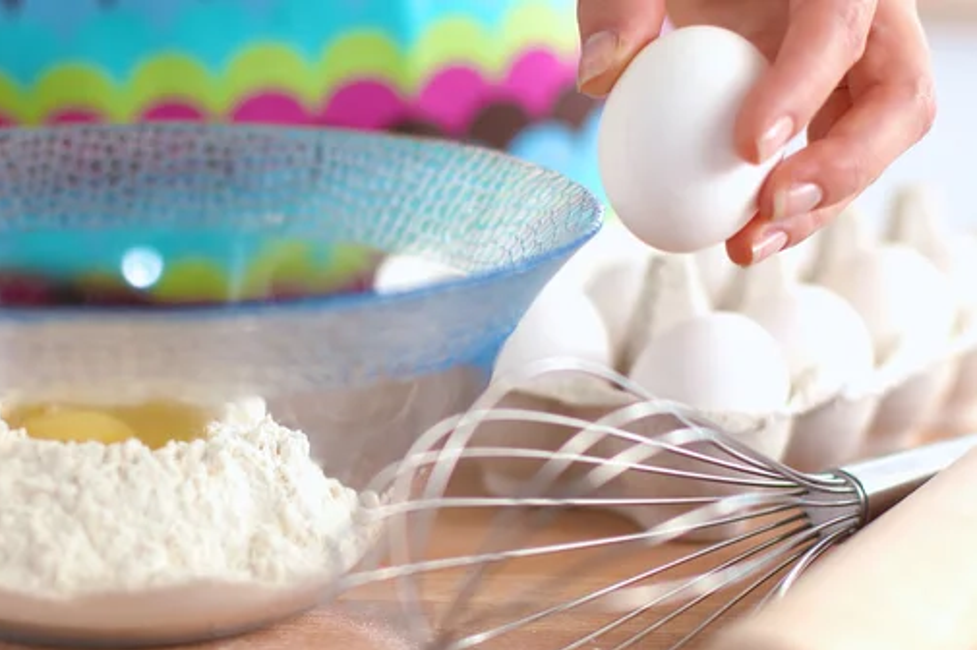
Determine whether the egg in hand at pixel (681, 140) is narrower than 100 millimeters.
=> yes
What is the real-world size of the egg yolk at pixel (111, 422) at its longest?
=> The estimated length of the egg yolk at pixel (111, 422) is 50 millimeters.
